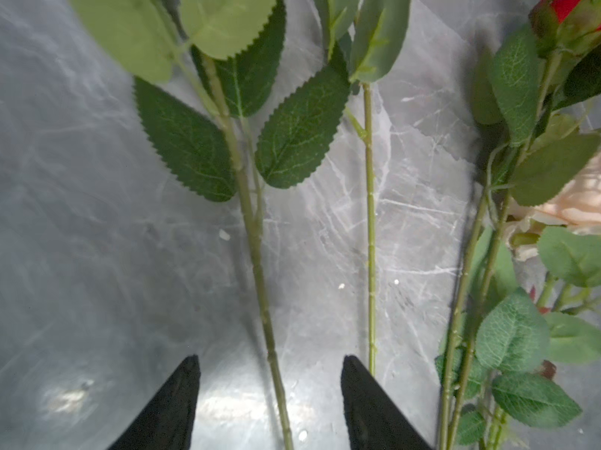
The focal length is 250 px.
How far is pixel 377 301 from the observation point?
0.152 metres

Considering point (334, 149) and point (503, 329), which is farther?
point (503, 329)

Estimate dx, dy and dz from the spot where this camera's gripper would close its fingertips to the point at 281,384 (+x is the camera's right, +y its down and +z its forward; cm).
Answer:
(0.1, 2.2, 2.9)

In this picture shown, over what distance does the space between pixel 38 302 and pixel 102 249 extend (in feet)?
0.087

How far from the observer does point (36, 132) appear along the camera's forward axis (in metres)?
0.082

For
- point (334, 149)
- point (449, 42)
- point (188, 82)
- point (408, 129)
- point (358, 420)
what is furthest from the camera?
point (449, 42)

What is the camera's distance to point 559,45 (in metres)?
0.185

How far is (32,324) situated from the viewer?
0.262ft

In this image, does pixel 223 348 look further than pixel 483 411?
No

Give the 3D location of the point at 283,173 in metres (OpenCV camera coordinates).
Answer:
(-0.008, -0.019, 0.101)

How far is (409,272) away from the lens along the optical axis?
0.164 meters

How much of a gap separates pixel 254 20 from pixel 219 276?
0.309 ft

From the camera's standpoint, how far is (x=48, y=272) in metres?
0.082

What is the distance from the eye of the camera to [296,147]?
0.100m

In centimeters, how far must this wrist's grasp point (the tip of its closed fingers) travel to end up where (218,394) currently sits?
3.6

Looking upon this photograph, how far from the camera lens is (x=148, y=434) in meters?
0.056

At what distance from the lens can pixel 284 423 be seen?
0.400 ft

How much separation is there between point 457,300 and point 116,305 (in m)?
0.200

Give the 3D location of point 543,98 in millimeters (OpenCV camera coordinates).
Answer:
(158, -78, 186)

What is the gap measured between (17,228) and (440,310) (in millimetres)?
222

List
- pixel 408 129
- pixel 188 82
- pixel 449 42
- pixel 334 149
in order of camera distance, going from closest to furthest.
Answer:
pixel 188 82 < pixel 334 149 < pixel 408 129 < pixel 449 42

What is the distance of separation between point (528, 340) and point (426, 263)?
7.4 centimetres

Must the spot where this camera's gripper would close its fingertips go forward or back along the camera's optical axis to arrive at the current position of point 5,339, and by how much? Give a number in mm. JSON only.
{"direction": "back", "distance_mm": 17}

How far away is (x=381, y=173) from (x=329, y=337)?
0.093 m

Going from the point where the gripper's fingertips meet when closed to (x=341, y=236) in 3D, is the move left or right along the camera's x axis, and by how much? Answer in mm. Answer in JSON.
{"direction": "right", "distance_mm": 33}

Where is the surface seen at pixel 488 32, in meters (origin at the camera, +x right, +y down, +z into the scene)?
(0.140, -0.136, 0.208)

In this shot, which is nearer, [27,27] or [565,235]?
[27,27]
